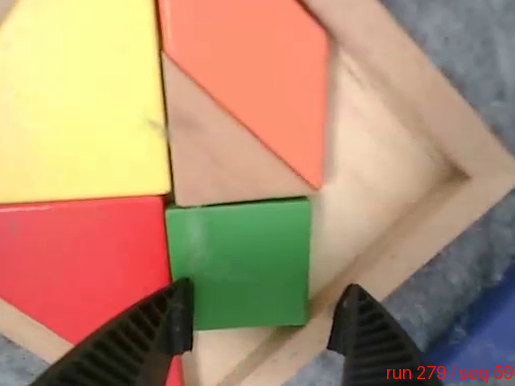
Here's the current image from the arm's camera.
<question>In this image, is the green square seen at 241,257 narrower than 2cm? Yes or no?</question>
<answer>No</answer>
